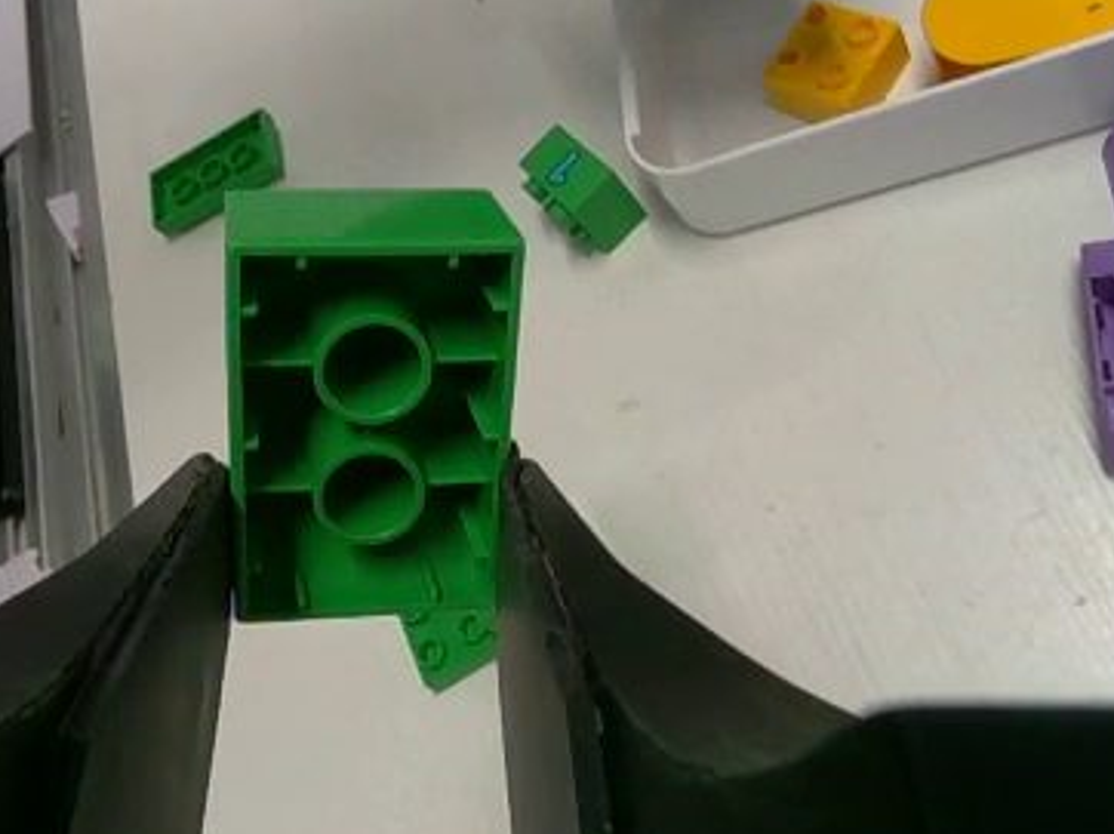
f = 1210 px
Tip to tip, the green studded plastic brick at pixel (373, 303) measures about 49 mm.
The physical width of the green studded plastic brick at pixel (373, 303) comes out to 31 mm.
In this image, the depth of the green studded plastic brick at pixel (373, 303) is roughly 130 mm.
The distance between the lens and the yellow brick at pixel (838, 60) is 367 mm.
